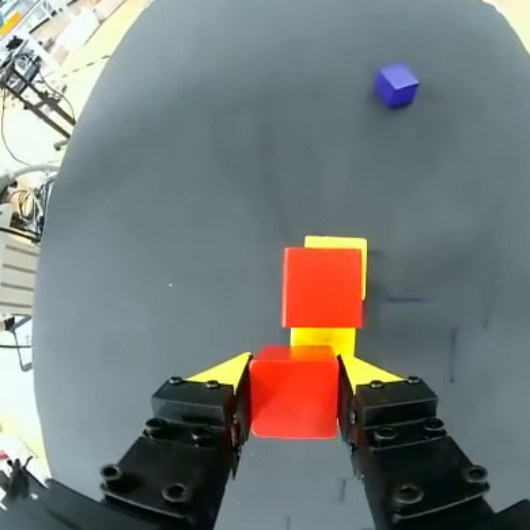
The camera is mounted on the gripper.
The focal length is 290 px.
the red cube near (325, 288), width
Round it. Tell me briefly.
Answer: roughly 3 centimeters
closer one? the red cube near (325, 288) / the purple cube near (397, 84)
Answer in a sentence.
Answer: The red cube is nearer the lens.
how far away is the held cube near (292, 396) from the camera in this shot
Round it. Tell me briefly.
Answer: Close to 9 centimeters.
